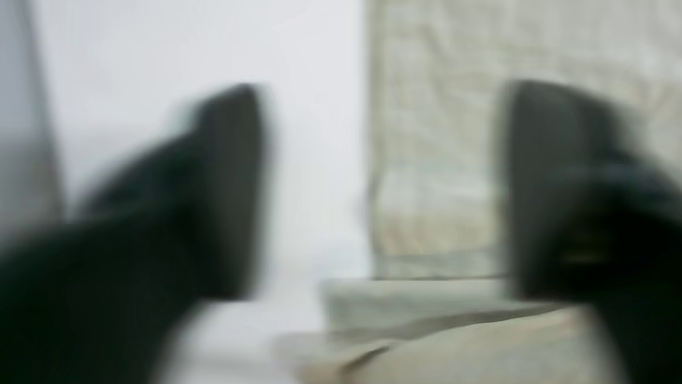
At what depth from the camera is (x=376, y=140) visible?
23.7cm

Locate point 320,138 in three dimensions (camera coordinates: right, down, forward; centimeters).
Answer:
(-0.9, -2.7, 25.3)

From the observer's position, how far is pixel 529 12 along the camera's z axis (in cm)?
19.8

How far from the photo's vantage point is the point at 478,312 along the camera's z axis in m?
0.222

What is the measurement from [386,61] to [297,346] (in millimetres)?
155

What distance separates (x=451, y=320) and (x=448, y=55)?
0.118m

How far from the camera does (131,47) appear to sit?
12.23 inches

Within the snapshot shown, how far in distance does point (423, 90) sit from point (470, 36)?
31 millimetres

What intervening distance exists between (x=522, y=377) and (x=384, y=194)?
0.323 ft

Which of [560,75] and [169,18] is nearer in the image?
[560,75]

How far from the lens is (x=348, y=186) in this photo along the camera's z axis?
0.248 meters

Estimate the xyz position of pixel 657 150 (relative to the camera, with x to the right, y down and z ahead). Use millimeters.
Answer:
(118, -15, 177)

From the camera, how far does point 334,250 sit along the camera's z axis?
257 mm

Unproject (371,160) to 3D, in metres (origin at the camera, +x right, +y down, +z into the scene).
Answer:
(0.015, -0.015, 0.239)

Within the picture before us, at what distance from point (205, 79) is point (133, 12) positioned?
6.8 cm

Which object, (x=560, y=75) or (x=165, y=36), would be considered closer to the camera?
(x=560, y=75)

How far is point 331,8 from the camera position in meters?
0.240

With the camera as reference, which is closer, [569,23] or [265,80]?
[569,23]

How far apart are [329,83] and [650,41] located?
0.463 ft

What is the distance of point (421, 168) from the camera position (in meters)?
0.225

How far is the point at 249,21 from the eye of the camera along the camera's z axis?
0.265 m
